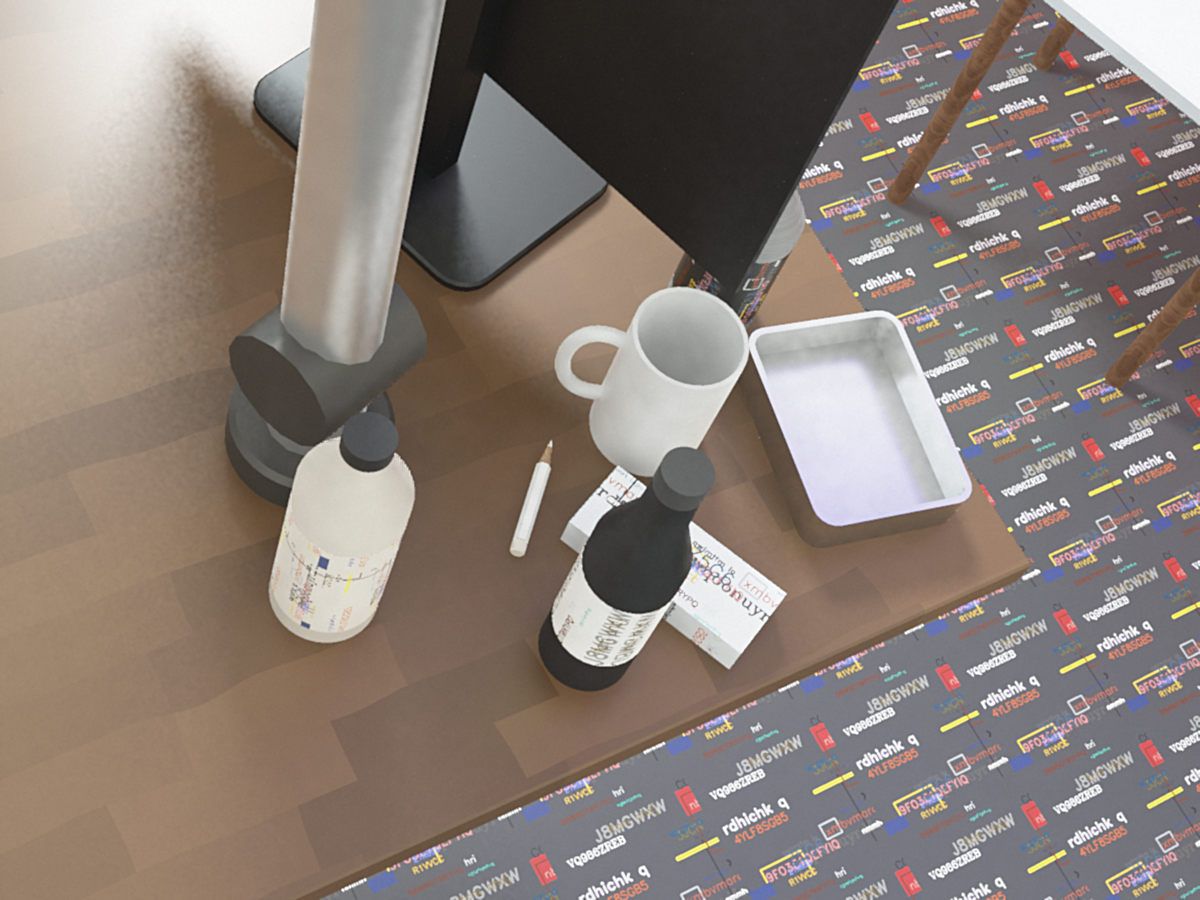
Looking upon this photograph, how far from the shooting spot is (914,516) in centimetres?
132.3

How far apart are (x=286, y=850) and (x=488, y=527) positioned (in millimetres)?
249

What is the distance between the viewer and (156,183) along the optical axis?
4.378 feet

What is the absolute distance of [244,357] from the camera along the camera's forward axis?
1.152m

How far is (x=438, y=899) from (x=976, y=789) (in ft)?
2.109

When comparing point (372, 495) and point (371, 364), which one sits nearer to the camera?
point (372, 495)

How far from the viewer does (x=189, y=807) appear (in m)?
1.132

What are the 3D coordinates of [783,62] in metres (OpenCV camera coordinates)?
(0.104, -0.219, 1.121)

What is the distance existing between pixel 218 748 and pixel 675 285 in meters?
0.453

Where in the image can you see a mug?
[649, 399]

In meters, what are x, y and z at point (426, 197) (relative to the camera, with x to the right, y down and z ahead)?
(-0.120, -0.174, 1.371)

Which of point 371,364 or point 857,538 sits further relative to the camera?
point 857,538

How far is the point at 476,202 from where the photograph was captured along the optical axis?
138.0 cm

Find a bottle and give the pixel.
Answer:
(342, 531)

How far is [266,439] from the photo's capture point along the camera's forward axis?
122.0 centimetres

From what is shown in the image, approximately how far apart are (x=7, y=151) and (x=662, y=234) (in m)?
0.451

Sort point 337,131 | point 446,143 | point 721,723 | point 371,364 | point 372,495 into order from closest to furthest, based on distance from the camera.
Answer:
point 337,131 → point 372,495 → point 371,364 → point 446,143 → point 721,723

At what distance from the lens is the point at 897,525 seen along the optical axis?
4.357 feet

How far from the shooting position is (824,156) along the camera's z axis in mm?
2699
